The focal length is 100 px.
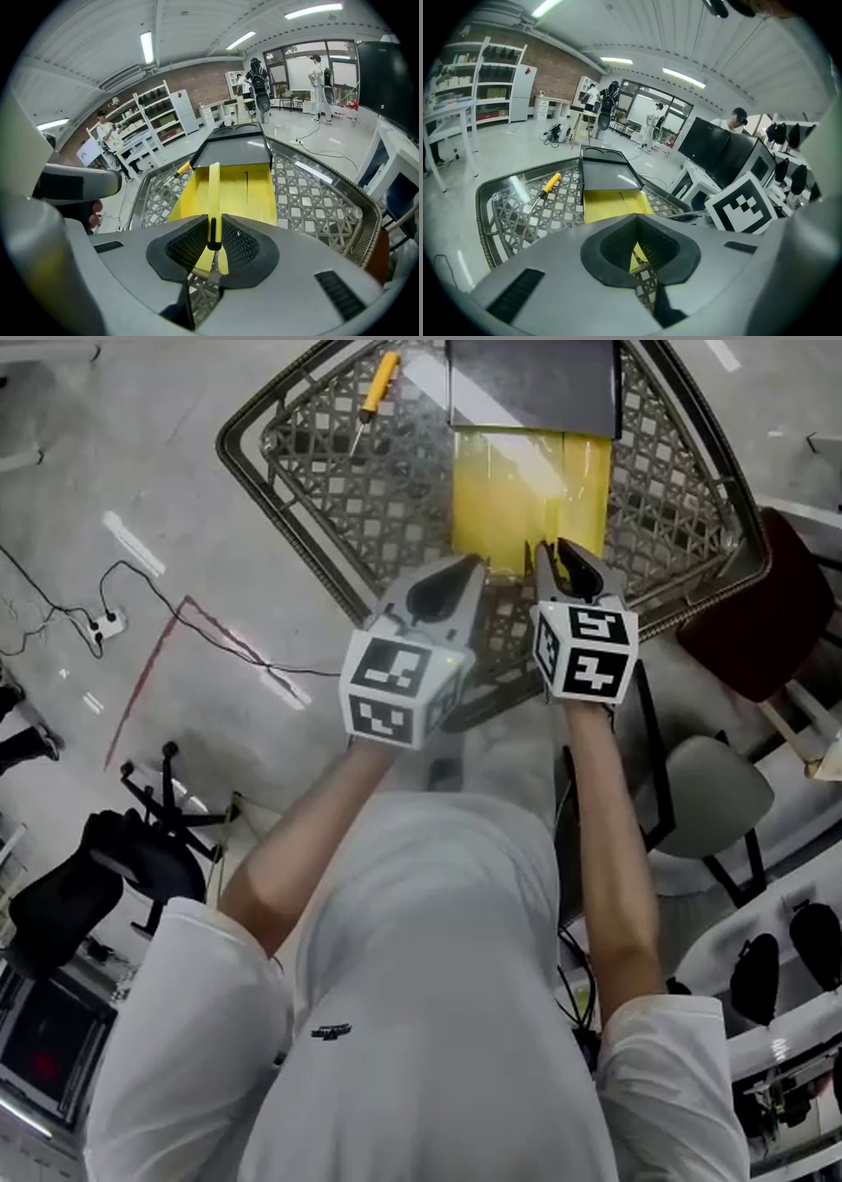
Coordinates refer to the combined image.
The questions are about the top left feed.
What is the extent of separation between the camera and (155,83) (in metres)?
2.580

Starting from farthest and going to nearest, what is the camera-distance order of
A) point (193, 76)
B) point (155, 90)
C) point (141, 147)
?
point (193, 76), point (155, 90), point (141, 147)

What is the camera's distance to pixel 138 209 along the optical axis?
289 mm

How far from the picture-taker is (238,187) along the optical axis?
0.235 metres

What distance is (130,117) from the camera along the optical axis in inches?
102.26

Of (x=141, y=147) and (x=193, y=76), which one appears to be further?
(x=193, y=76)

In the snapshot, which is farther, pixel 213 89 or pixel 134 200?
pixel 213 89

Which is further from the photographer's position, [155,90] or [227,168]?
[155,90]

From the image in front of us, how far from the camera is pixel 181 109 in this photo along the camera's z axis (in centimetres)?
297.6

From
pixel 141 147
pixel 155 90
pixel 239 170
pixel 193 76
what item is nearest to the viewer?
pixel 239 170

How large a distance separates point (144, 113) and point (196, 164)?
3499 millimetres

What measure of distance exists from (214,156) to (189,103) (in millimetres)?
3562

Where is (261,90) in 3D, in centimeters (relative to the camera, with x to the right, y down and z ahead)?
(105.8, -169.5, 172.5)

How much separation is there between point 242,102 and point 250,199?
5.947ft

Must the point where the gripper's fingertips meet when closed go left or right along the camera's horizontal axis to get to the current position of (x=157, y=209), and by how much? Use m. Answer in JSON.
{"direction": "left", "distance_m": 0.171}

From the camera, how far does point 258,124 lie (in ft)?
1.115

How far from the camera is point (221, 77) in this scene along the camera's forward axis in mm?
3390

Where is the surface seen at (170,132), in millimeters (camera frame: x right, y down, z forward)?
(-1574, -1260, 3349)

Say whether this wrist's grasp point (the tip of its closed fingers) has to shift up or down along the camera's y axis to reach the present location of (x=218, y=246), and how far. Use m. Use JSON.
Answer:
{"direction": "down", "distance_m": 0.034}

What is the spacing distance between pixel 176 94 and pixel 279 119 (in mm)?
3216

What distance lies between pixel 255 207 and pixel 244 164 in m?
0.094

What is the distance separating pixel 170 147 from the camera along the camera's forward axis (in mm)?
2940

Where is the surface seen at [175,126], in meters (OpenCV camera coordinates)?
(-1.375, -1.493, 3.328)

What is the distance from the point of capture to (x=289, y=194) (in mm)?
193

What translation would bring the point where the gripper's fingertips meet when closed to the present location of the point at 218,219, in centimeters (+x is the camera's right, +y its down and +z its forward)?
(1.3, 0.5, -0.4)

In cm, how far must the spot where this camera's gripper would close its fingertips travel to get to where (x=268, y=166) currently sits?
16.8

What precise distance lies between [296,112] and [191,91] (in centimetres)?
393.7
